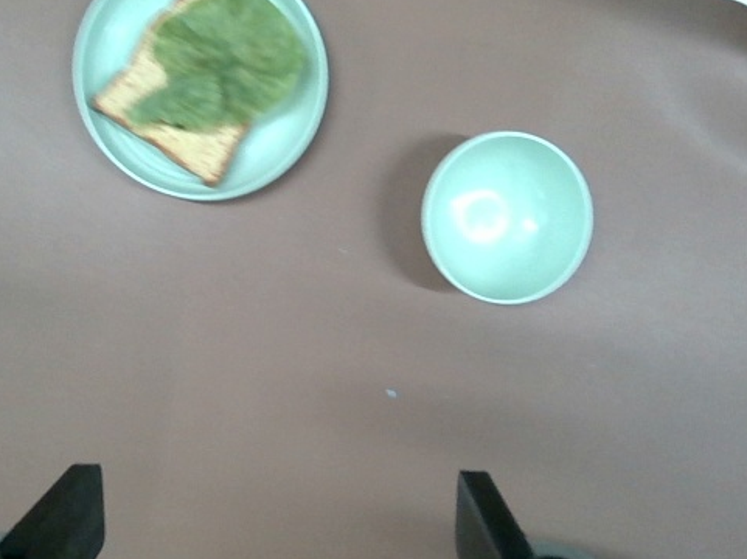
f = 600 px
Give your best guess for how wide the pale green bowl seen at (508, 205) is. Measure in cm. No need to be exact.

13 cm

